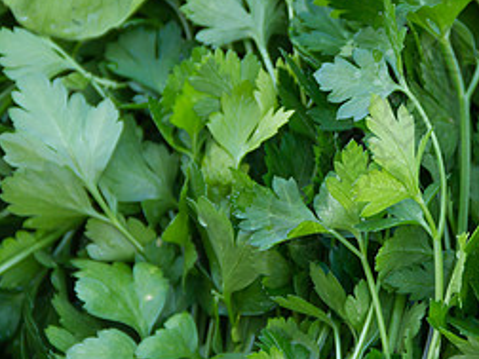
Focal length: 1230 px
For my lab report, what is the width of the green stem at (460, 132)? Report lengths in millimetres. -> 3 millimeters
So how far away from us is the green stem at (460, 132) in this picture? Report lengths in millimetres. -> 340 millimeters
